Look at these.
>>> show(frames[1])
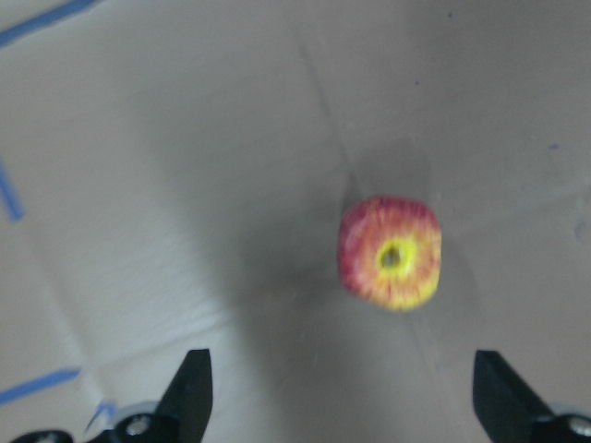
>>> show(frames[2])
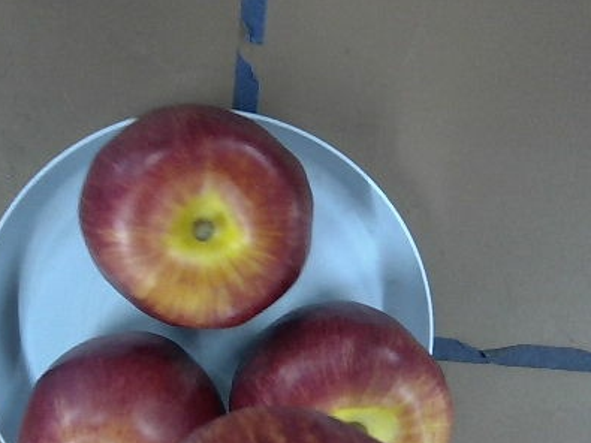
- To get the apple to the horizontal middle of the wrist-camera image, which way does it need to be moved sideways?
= right
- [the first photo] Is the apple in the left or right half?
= right
